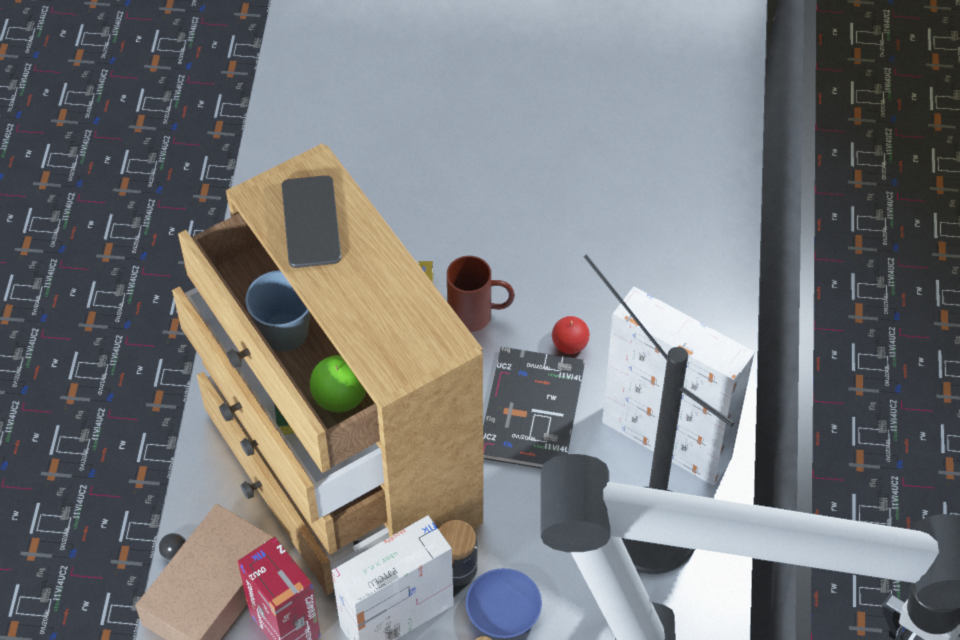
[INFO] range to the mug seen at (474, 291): 10.0 ft
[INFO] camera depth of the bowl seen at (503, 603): 9.5 ft
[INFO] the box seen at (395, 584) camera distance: 8.9 ft
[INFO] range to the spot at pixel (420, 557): 8.9 ft
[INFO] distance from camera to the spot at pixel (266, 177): 8.9 ft
